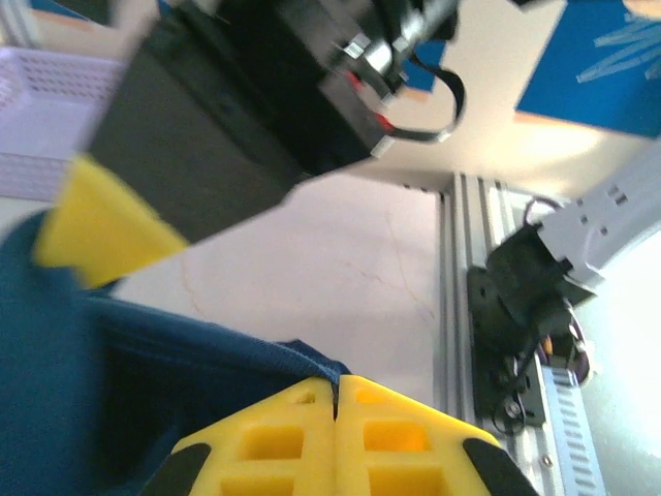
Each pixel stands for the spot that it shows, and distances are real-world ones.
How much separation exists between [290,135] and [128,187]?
1.94 inches

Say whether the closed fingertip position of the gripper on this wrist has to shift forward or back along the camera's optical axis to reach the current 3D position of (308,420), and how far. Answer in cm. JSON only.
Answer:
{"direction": "back", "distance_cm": 2.2}

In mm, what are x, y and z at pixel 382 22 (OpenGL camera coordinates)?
(18, 78, -140)

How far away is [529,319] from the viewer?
1.202ft

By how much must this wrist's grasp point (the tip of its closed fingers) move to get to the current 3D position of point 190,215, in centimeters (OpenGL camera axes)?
(-3.9, 4.3, -1.6)

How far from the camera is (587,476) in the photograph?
37.4cm

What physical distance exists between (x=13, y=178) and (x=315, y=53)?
21.48 inches

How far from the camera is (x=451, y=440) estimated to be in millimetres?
63

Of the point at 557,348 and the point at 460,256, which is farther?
the point at 460,256

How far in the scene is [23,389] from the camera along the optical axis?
0.326 ft

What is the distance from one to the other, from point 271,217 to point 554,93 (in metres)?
0.433

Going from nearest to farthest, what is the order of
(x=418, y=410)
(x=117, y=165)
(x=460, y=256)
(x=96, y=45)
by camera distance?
(x=418, y=410) → (x=117, y=165) → (x=460, y=256) → (x=96, y=45)

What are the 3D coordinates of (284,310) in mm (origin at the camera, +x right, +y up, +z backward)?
(-52, -71, -456)

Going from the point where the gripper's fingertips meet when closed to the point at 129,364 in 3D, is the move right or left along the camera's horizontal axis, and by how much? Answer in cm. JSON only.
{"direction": "left", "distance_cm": 6.0}

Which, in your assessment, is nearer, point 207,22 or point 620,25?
point 207,22

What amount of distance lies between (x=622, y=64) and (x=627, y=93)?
45 mm

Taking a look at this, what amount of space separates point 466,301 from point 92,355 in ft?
1.481

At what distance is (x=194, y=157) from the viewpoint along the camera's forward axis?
10.9cm

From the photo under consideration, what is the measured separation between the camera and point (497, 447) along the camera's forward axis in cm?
6.2

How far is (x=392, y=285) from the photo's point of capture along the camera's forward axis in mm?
499

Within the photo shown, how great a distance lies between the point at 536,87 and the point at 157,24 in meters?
0.591

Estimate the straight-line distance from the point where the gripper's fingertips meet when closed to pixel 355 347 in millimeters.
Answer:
350

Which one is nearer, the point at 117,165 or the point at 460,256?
the point at 117,165

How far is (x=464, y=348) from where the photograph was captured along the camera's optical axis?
447 mm

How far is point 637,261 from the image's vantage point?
592mm

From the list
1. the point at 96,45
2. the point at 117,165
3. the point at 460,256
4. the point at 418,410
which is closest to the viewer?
the point at 418,410

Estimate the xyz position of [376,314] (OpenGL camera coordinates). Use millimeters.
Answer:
(52, -77, -467)
